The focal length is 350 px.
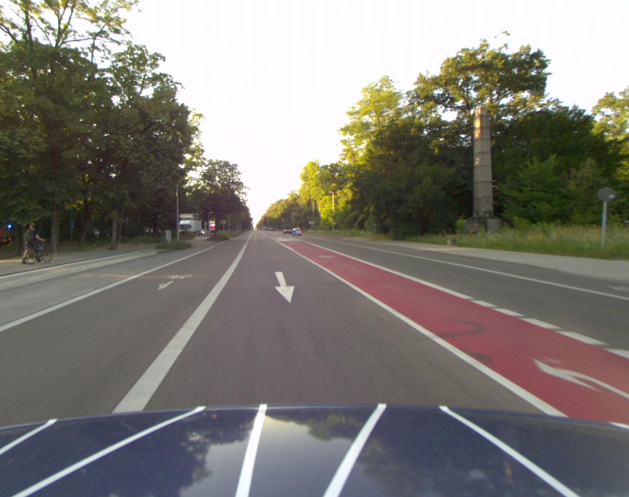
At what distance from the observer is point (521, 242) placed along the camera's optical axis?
878 inches

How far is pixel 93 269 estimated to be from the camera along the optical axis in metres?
14.3

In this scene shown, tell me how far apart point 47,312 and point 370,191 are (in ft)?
100

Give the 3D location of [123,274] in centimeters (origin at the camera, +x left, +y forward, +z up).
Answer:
(750, 1279, -105)

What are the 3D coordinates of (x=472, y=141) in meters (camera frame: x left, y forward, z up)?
(-15.27, 37.19, 10.70)

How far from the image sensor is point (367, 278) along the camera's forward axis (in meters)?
11.1

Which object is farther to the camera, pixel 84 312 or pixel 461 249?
pixel 461 249

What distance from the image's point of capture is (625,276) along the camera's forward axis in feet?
42.8

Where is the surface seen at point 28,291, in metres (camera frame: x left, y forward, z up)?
(8.73, 9.59, -1.33)

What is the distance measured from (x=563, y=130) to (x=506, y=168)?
19.1 ft

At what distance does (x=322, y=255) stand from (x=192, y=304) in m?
12.8

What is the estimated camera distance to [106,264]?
15817mm

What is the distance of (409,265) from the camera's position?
1541cm

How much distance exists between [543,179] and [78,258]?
3285 centimetres

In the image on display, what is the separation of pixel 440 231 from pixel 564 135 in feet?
40.2

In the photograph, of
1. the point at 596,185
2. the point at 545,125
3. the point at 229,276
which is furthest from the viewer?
the point at 545,125

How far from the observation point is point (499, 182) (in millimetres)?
33099

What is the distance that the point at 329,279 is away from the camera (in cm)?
1083

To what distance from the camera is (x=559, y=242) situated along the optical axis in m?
19.5

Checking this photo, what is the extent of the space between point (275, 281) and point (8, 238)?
46.6m

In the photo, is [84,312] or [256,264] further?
[256,264]

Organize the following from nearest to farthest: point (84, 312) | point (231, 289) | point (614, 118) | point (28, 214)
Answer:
point (84, 312) < point (231, 289) < point (28, 214) < point (614, 118)

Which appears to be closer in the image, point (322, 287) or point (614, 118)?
point (322, 287)
